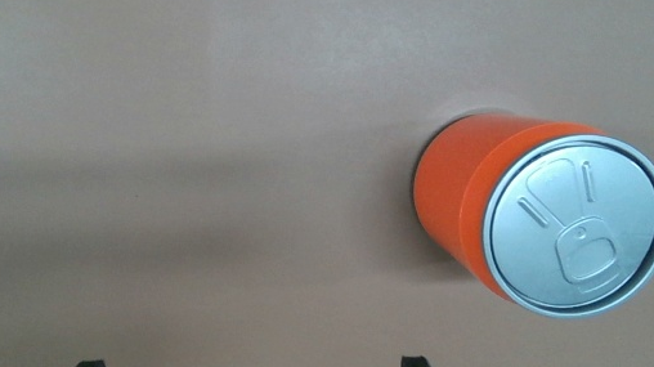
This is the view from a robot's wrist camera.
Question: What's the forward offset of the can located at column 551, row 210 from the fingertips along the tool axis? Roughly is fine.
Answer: Estimated 0.26 metres.

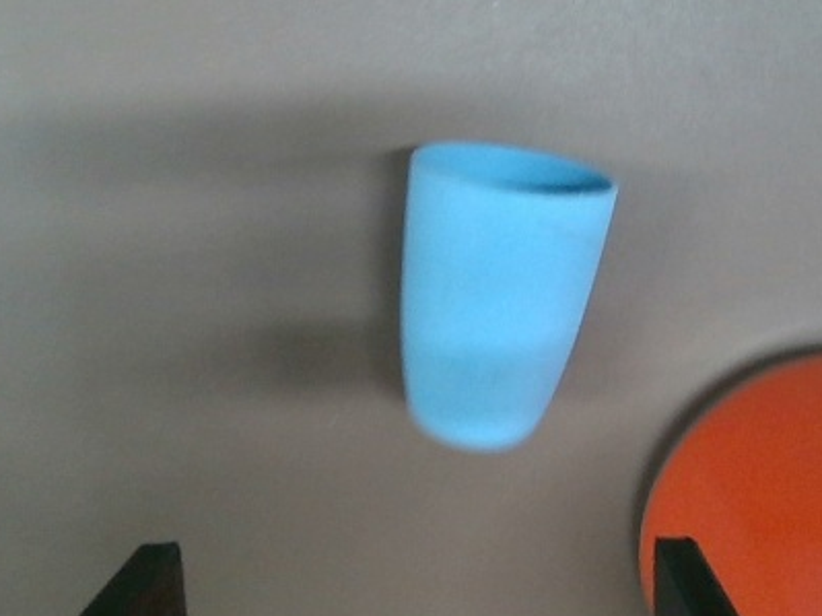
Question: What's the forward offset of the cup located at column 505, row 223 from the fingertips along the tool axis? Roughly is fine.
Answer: Estimated 0.12 metres.

